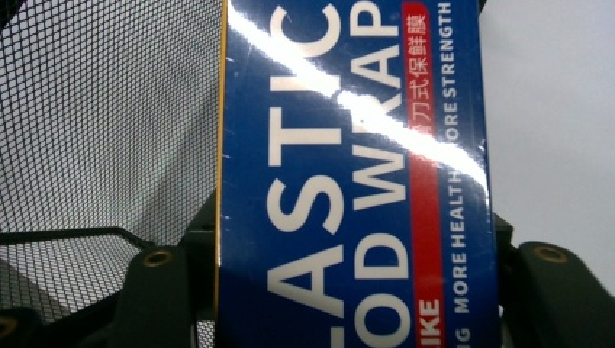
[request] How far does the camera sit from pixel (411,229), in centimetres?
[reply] 6.9
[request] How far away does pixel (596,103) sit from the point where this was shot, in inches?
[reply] 8.9
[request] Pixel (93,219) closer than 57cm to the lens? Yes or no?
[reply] yes
